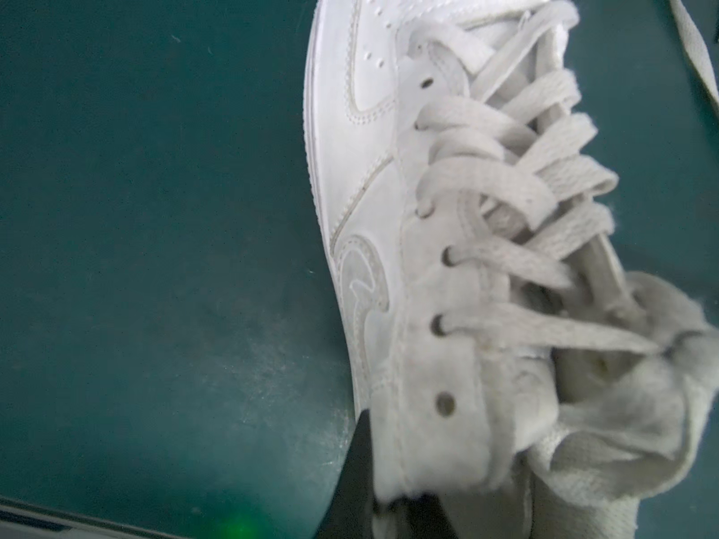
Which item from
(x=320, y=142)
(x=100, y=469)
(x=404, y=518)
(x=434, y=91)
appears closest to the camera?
(x=404, y=518)

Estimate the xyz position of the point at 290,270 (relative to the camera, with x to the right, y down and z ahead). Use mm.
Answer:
(-37, 0, 168)

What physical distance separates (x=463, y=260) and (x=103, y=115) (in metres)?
0.20

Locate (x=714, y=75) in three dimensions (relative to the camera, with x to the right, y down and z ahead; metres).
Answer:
(0.228, -0.116, 0.172)

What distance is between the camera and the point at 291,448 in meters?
0.17

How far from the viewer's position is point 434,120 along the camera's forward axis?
0.261 feet

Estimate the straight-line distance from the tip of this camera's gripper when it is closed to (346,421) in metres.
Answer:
0.08

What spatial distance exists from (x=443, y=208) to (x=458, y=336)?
28 millimetres

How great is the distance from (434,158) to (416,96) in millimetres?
23

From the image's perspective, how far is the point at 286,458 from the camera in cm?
16.8

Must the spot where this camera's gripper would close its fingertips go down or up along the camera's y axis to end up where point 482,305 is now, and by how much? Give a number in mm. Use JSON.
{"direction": "up", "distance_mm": 41}

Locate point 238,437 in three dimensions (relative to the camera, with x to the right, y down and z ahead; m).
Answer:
(-0.063, 0.083, 0.168)

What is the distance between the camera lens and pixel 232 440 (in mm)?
168

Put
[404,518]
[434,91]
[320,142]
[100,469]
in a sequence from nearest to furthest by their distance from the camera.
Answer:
[404,518], [434,91], [320,142], [100,469]

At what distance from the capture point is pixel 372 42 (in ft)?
0.33

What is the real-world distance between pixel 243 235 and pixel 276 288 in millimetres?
32

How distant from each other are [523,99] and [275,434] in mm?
179

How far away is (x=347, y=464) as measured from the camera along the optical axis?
76 mm

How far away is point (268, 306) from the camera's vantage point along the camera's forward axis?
6.61 inches

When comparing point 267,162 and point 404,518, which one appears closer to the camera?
point 404,518

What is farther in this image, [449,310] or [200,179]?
[200,179]

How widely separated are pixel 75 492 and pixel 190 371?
77mm

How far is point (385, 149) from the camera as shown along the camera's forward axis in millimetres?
93

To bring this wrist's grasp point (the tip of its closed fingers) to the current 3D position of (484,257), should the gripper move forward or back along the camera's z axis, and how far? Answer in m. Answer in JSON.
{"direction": "back", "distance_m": 0.032}

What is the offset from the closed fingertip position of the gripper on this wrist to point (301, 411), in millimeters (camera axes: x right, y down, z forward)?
(-39, 23, 72)

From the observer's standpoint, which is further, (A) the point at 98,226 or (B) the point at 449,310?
(A) the point at 98,226

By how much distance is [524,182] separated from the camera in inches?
2.72
